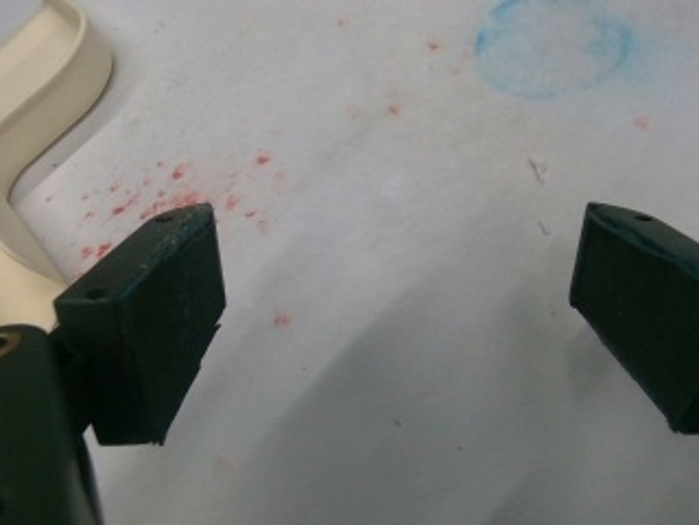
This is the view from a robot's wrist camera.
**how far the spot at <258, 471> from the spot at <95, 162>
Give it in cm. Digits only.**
13.6

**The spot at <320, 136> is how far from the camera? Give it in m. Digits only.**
0.155

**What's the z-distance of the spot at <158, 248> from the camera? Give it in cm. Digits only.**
8.4

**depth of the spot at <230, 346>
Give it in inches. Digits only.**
5.1

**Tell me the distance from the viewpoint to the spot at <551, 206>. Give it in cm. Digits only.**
12.0

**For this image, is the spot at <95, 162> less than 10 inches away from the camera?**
Yes.

